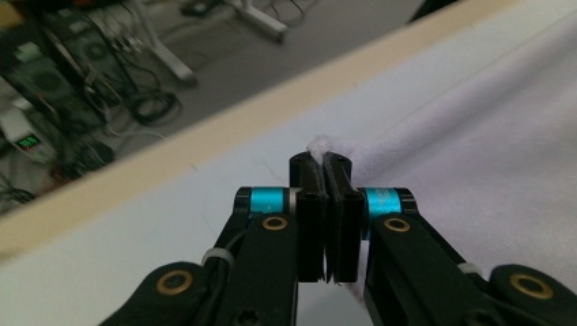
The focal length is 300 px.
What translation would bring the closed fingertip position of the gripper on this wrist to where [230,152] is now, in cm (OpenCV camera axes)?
(-6.6, -1.7, 17.3)

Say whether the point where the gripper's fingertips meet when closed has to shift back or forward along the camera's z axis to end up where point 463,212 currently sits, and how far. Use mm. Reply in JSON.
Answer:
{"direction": "forward", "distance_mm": 111}

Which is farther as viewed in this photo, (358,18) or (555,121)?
(358,18)

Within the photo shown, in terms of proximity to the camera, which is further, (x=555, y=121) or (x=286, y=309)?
(x=555, y=121)

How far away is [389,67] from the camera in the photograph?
0.351m

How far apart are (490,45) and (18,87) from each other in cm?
155.4

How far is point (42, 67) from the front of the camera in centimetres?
115.6

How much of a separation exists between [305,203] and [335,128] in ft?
0.734

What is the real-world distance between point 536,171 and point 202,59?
1.609 metres

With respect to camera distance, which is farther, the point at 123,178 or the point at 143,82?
the point at 143,82

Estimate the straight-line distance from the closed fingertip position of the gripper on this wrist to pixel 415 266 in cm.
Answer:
5.9

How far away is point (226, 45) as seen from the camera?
1.653 metres

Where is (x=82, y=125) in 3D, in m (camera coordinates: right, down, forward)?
(-0.929, -0.169, 1.319)

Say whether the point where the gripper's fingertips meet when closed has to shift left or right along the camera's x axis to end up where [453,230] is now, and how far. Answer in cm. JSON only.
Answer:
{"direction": "right", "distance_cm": 11.2}

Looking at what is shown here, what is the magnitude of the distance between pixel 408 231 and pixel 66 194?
0.315 m

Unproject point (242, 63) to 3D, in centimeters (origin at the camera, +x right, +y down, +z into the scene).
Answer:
(-23.7, -51.9, 152.8)

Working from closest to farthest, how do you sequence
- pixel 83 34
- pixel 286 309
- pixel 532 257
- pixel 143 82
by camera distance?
pixel 286 309 → pixel 532 257 → pixel 83 34 → pixel 143 82

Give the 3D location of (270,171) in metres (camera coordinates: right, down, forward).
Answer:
(-0.017, 0.008, 0.269)

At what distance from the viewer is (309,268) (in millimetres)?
84

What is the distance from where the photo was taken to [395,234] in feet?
0.225

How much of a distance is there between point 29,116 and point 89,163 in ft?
1.309

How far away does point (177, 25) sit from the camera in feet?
6.065

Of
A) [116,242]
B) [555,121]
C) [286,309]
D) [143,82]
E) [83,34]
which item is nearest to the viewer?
[286,309]

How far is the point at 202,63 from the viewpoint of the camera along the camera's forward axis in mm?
1564

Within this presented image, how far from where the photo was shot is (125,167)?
289mm

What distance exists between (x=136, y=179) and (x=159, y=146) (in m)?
0.044

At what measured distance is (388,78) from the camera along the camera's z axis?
0.338 metres
